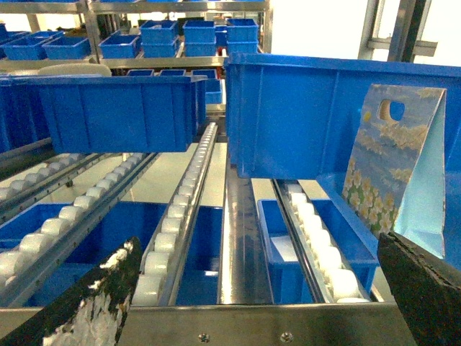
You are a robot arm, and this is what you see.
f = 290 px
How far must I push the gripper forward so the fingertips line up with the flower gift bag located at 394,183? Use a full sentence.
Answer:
Depth-wise, along the approach, the flower gift bag located at 394,183 lies in front of the fingers by 5.8 in.
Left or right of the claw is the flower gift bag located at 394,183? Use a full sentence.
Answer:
The flower gift bag located at 394,183 is positioned to the gripper's right.
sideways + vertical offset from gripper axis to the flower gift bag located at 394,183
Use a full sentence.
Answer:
Aligning the claw with the flower gift bag located at 394,183 in the gripper's frame takes 5.3 in right and 2.6 in down.
